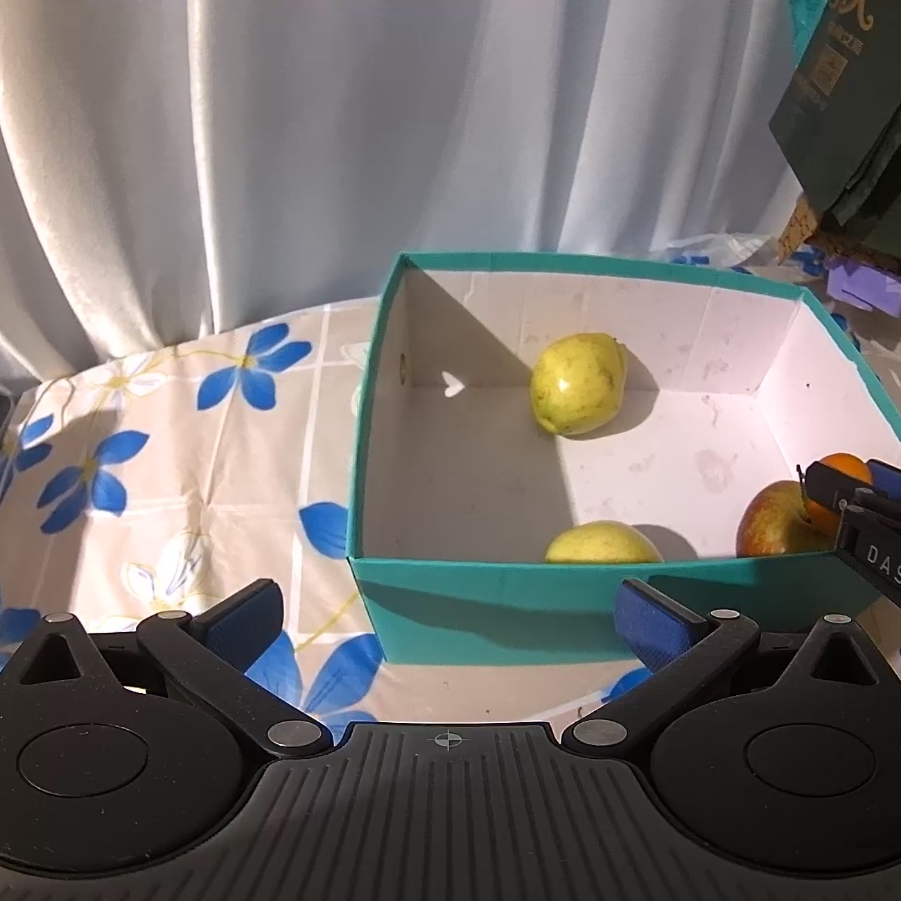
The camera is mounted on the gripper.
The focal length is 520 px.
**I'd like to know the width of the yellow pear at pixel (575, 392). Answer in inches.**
2.4 inches

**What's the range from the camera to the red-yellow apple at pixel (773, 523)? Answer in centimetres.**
23.2 centimetres

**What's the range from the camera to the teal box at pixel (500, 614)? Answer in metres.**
0.188 metres

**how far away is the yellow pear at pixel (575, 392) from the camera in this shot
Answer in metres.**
0.302 metres

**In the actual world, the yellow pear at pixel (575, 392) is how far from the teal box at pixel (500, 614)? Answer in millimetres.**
160 millimetres

